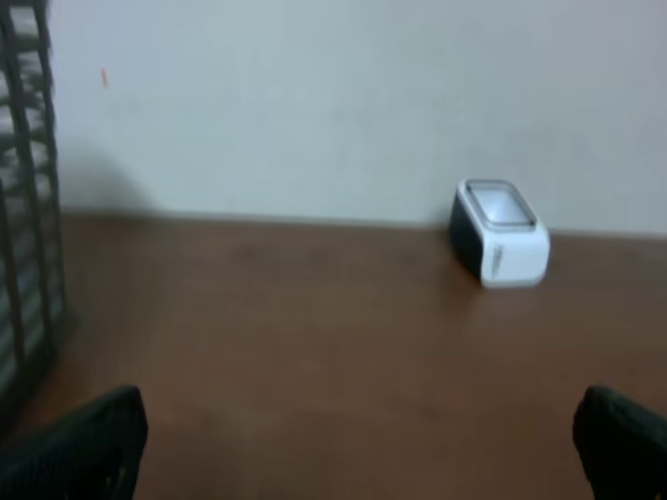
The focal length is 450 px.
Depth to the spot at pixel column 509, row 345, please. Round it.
42 cm
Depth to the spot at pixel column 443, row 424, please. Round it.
33 cm
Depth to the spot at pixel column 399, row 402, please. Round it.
35 cm
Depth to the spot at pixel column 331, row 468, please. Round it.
29 cm
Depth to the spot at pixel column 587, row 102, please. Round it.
59 cm
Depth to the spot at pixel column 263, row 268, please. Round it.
51 cm
